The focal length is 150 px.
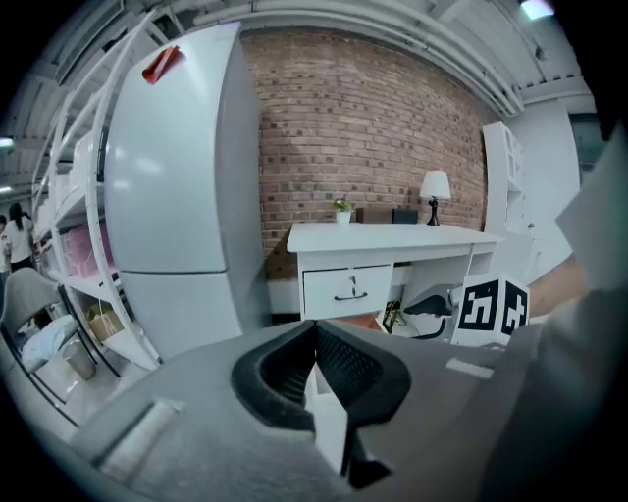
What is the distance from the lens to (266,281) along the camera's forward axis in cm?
96.8

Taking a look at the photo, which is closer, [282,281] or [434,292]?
[434,292]

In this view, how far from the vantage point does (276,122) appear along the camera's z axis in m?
0.767

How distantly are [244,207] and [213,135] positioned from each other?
0.311 meters

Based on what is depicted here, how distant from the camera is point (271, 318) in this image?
3.264 ft

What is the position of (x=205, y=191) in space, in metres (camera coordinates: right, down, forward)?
(-0.265, -0.139, 0.300)

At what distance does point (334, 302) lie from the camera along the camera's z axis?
473 millimetres

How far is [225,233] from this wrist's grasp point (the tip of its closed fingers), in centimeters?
37.4

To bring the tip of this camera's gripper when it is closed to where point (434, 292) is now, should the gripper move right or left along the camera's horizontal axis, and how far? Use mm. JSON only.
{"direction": "right", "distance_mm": 192}

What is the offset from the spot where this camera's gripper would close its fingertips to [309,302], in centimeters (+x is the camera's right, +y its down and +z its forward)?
(-2.5, 12.2, 35.4)

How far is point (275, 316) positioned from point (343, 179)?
1.103 meters

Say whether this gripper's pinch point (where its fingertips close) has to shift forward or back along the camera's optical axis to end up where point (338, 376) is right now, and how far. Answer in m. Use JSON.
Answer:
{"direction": "back", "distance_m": 0.033}

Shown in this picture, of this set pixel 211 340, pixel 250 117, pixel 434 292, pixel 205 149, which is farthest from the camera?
pixel 250 117

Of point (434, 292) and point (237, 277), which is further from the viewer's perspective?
point (237, 277)

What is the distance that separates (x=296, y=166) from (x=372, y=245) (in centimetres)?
74.6

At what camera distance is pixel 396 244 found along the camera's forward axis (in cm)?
40.9

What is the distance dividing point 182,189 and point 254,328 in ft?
1.861

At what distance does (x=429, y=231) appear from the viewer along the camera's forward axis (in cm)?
64.5

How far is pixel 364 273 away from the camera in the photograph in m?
0.464

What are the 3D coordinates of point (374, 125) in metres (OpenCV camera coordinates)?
(0.424, -0.883, 0.831)

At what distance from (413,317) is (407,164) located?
46.47 inches

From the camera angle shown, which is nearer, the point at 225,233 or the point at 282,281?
the point at 225,233

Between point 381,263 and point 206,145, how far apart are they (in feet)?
1.996

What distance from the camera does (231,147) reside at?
381 mm

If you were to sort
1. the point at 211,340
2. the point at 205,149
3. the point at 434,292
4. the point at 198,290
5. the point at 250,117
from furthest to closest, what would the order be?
the point at 250,117 → the point at 211,340 → the point at 198,290 → the point at 205,149 → the point at 434,292

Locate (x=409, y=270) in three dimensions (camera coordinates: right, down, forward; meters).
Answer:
(0.718, 0.162, 1.004)

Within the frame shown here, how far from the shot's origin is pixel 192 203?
0.301 metres
